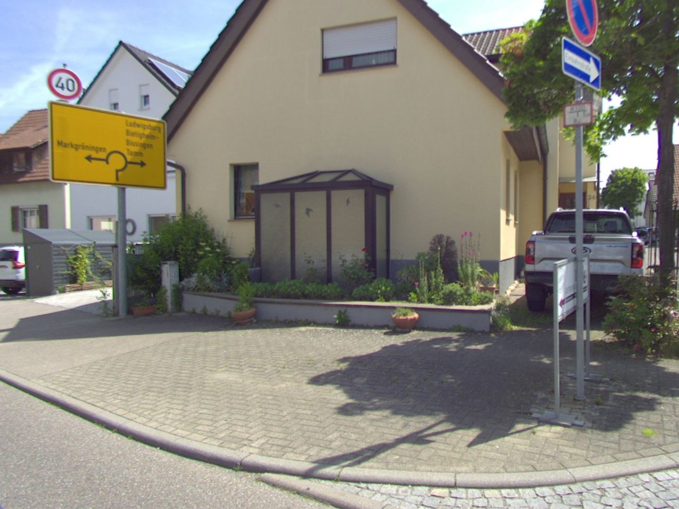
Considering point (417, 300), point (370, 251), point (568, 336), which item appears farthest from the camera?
point (370, 251)

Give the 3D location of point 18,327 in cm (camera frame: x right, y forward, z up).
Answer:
(-650, 1096, -145)

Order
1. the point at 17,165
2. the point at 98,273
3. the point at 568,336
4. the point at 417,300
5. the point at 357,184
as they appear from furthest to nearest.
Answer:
the point at 17,165, the point at 98,273, the point at 357,184, the point at 417,300, the point at 568,336

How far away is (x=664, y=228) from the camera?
19.4 feet

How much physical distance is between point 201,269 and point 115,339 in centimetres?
267

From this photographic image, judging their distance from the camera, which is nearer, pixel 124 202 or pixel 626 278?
pixel 626 278

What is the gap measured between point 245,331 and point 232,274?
3.14 metres

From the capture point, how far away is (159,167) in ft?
38.0

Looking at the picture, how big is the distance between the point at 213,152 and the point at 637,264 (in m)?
9.32

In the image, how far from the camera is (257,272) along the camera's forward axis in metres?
10.4

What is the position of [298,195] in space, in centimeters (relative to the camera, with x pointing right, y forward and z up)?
(-80, 1027, 116)

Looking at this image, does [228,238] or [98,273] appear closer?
[228,238]

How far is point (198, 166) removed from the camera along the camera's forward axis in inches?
491

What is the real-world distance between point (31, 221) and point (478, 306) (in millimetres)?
28570

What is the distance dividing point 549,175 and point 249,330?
9.14 meters

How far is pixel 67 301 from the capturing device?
14.7 metres

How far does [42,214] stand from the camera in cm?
2781

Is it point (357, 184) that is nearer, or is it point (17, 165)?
point (357, 184)

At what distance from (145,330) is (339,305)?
357cm

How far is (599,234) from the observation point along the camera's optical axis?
8.80 metres

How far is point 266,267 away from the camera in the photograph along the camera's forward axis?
10450mm

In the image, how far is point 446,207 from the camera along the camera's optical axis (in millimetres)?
10023

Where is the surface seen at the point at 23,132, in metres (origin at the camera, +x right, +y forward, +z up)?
(-19.56, 33.43, 7.36)
